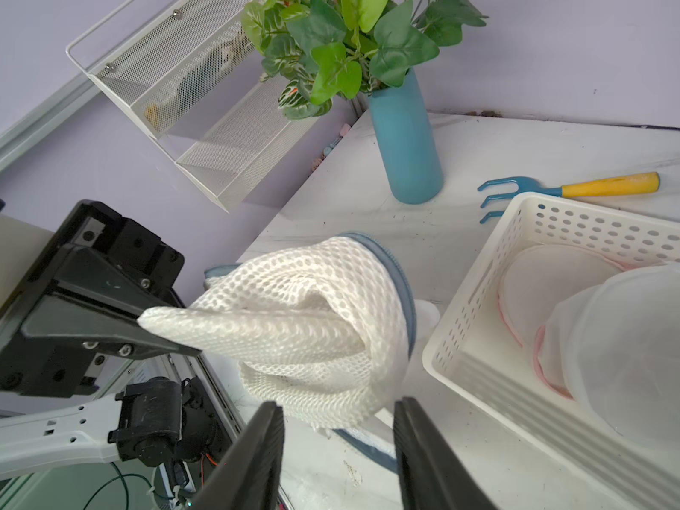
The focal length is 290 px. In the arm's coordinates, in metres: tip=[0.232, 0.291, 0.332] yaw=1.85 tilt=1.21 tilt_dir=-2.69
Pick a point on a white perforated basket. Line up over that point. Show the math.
White perforated basket: at (475, 358)
Where the gripper would land: (456, 486)
Gap right in the picture ≈ 0.055 m
Gap up in the picture ≈ 0.122 m
Picture right, in the arm's axes = (cos(yaw), sin(yaw)) = (cos(1.85), sin(1.85)) = (-0.276, 0.961)
Picture up, in the arm's axes = (-sin(yaw), cos(yaw)) = (-0.961, -0.276)
Move = gap right * picture right + gap up * picture up = 0.055 * (-0.276, 0.961) + 0.122 * (-0.961, -0.276) = (-0.132, 0.019) m
New position = tip + move = (0.232, 0.291) + (-0.132, 0.019) = (0.100, 0.310) m
Length of the move = sqrt((-0.132)^2 + 0.019^2) = 0.133 m
Lined up before moving (within 0.02 m)? 0.133 >= 0.02, so no
